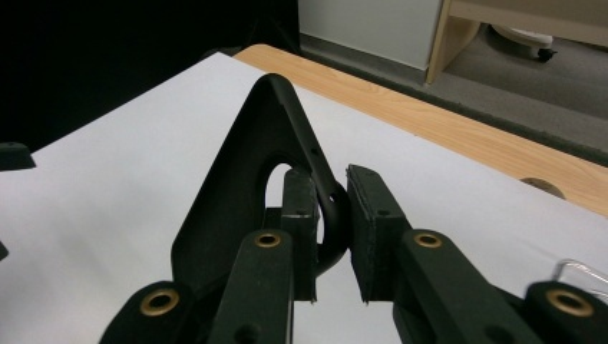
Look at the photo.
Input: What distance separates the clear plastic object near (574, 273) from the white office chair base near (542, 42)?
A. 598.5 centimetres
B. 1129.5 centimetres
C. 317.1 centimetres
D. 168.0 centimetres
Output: D
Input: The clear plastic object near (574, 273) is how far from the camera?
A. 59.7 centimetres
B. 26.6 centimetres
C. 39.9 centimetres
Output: B
